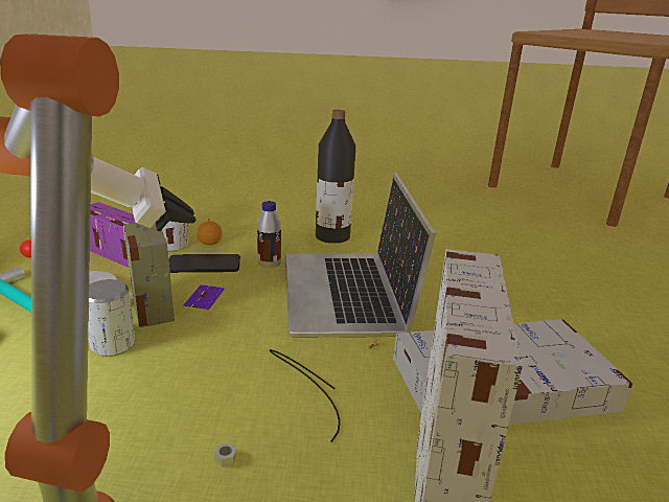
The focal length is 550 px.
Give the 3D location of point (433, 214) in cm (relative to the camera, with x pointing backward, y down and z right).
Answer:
(-154.9, -10.0, 27.3)

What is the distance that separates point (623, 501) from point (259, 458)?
0.459m

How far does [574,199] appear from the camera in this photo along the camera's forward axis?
1717 millimetres

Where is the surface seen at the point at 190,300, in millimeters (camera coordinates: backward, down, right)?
(-1074, 98, -283)

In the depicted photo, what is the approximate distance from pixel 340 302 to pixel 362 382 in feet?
0.730

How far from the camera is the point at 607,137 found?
8.107 ft

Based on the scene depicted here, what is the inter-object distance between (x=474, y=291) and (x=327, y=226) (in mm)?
795

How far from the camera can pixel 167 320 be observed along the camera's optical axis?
1001 mm

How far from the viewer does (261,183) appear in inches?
67.98

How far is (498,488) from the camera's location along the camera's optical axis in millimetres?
708

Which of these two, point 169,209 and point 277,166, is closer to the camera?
point 169,209

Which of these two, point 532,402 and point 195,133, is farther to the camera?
point 195,133

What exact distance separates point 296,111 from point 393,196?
5.518 feet

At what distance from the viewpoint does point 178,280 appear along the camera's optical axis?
1.145 m

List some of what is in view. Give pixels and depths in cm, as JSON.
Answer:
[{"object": "bottle", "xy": [335, 181], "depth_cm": 128.0}, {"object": "phone", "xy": [204, 263], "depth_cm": 120.5}, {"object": "card", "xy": [204, 297], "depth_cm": 108.8}, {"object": "box", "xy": [467, 383], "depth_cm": 46.8}]

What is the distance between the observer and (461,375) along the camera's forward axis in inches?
18.34

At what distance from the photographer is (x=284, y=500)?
26.42 inches

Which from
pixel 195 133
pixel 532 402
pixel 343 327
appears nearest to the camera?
pixel 532 402
